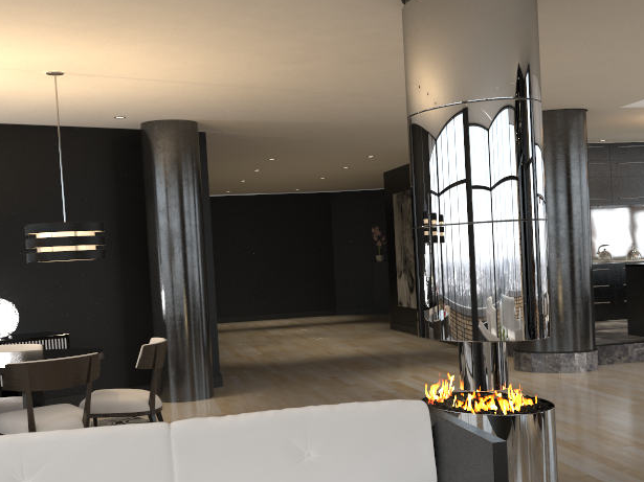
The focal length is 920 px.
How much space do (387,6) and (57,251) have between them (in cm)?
282

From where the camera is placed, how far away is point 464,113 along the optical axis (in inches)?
180

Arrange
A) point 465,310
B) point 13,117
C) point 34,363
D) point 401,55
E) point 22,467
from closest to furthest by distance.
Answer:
point 22,467, point 465,310, point 34,363, point 401,55, point 13,117

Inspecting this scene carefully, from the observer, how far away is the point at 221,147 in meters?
11.5

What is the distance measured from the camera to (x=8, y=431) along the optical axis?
5.88m

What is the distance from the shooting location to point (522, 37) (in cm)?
451

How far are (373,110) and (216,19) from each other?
12.4 feet

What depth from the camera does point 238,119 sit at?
925 centimetres

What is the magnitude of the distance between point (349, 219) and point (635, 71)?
1310cm

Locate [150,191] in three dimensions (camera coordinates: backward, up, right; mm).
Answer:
(-9120, 471, -1657)

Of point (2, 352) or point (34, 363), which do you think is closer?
point (34, 363)

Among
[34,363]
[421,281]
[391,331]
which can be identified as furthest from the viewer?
[391,331]

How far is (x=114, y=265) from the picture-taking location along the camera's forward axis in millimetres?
9382

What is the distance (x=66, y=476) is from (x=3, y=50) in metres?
3.61

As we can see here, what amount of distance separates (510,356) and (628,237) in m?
3.68

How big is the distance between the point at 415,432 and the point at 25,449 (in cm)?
137

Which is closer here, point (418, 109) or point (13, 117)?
point (418, 109)

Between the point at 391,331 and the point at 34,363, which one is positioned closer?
the point at 34,363

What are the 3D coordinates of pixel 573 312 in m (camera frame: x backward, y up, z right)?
(-9.44, -0.74, 2.61)

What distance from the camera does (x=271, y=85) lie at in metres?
7.49

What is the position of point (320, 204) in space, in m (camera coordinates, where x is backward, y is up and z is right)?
(-20.45, 0.80, -0.01)

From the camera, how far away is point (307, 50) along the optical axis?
248 inches

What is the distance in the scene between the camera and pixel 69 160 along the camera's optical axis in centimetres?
918
